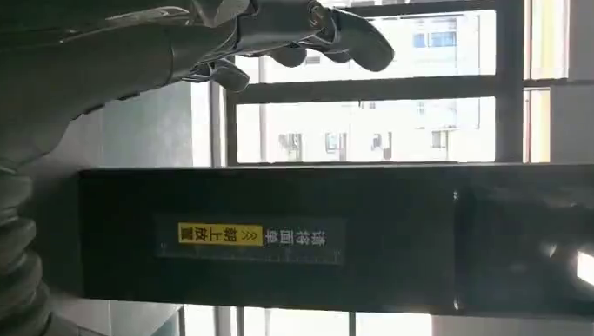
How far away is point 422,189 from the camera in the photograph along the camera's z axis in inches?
14.34

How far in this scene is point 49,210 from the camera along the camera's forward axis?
0.388 metres

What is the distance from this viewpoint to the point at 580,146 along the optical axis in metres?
2.032

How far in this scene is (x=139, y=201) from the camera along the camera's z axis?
41.6cm

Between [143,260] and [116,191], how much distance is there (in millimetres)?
83

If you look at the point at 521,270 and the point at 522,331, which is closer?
the point at 521,270

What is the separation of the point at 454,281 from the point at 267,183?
0.674ft

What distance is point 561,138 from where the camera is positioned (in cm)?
205.0

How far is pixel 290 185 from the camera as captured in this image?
38.5 centimetres

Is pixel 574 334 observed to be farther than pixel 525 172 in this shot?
Yes

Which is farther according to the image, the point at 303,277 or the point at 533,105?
the point at 533,105

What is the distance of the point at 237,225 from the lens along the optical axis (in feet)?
1.306

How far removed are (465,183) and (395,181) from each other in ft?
0.214

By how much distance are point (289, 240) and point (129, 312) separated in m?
0.331

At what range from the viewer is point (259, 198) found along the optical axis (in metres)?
0.392

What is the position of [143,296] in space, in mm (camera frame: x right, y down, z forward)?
(-173, 145, 426)

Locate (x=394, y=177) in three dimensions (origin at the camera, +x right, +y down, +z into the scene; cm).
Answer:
(9.4, 0.9, 36.7)

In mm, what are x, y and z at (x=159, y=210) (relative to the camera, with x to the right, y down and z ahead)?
(-150, 47, 413)

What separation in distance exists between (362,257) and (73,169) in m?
0.330

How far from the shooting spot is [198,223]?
0.405 m

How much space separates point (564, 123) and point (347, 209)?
2.192 m
